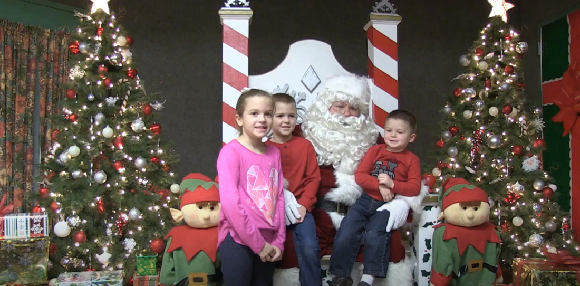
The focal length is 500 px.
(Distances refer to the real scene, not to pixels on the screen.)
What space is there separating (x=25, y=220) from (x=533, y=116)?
433cm

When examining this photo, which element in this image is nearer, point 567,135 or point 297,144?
point 297,144

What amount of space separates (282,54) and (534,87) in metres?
3.25

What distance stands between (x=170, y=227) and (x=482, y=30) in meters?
3.31

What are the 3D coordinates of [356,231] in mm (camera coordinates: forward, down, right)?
(3154, 559, 419)

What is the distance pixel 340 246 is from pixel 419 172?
76 cm

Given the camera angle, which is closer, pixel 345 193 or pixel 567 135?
pixel 345 193

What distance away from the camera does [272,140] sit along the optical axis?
3.39 m

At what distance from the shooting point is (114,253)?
377 cm

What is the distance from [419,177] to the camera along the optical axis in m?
3.33

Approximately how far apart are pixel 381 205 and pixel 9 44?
409 centimetres

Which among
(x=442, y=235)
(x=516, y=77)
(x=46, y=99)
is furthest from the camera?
(x=46, y=99)

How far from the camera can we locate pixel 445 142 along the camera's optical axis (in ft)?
15.8

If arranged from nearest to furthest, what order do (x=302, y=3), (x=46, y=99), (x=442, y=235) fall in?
(x=442, y=235), (x=46, y=99), (x=302, y=3)

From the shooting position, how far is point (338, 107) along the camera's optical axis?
3658mm

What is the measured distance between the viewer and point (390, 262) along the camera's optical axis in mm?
3146

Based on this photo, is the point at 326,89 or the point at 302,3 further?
the point at 302,3

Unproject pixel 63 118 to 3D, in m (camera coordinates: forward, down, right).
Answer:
(3.88, -0.19, -1.76)

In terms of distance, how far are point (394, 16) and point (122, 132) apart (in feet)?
8.36

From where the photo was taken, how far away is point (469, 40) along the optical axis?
22.2 feet

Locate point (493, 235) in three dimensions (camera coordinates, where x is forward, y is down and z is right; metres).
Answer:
(3.26, 0.61, 1.33)

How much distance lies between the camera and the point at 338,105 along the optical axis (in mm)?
3654

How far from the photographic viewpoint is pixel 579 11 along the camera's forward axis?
5242 millimetres
